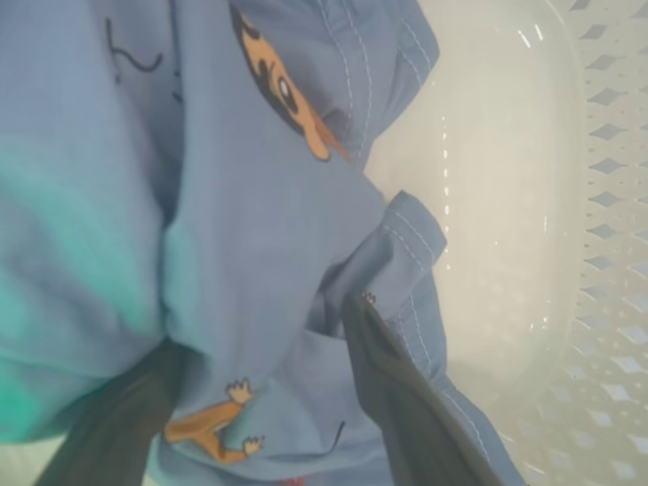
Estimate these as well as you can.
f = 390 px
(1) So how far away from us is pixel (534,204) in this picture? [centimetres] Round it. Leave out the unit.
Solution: 17
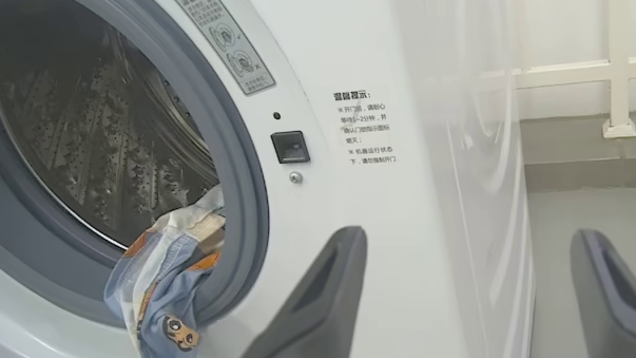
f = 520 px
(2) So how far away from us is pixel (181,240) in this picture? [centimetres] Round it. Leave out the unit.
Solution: 47
